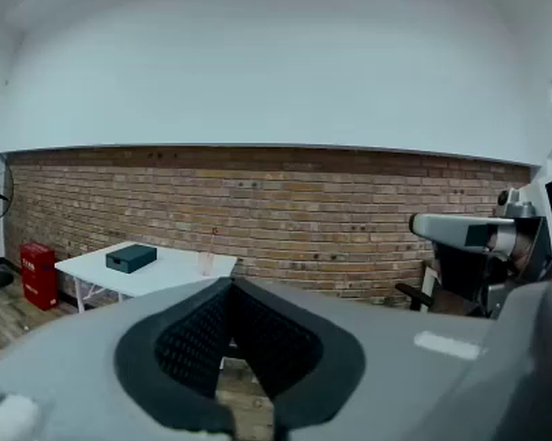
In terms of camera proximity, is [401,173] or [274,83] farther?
[401,173]

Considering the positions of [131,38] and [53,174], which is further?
[53,174]

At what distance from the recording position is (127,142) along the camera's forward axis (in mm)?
998

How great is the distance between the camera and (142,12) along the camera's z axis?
0.841m

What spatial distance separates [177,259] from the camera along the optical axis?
108.6cm

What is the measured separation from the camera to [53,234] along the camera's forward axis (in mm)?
1191

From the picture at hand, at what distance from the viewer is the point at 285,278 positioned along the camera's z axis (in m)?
1.284

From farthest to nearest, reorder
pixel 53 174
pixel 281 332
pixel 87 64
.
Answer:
pixel 53 174, pixel 87 64, pixel 281 332

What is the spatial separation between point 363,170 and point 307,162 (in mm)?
346

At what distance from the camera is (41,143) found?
3.088ft

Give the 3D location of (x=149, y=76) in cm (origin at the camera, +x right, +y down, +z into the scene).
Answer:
(-78.2, -91.8, 94.2)

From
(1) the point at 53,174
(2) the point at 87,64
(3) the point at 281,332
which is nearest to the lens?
(3) the point at 281,332

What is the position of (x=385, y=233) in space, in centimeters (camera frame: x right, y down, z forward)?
(67.4, 9.3, 127.7)

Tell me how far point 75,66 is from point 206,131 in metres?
1.446

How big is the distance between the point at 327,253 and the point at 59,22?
337.0 centimetres

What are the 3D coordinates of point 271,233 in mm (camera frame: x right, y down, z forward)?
(-23, 78, 1245)

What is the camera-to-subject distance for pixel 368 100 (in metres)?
1.039

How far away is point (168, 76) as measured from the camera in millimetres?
952

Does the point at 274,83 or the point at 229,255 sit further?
the point at 229,255

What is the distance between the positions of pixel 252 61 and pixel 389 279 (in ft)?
5.176

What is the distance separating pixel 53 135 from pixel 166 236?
1322 millimetres

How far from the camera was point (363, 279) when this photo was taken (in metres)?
1.308

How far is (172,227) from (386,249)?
4.444 feet
